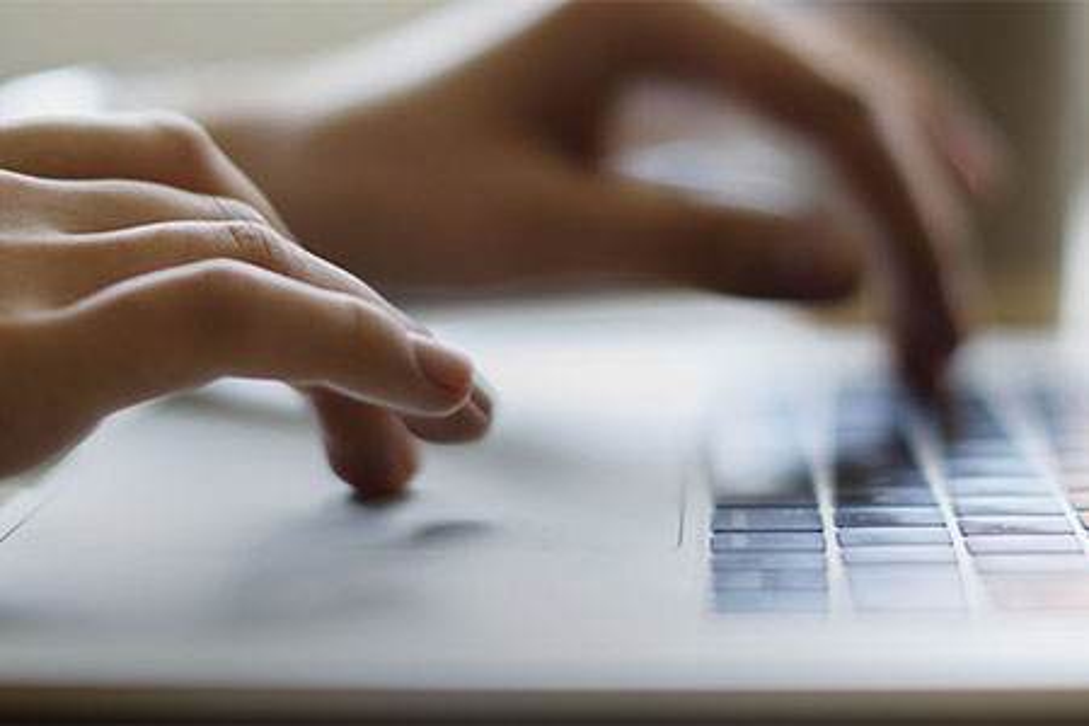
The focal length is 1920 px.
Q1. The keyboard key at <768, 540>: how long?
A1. The real-world length of the keyboard key at <768, 540> comes to approximately 1.6 cm.

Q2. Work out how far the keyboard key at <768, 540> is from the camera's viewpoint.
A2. From the lens, the keyboard key at <768, 540> is about 27.6 cm away.

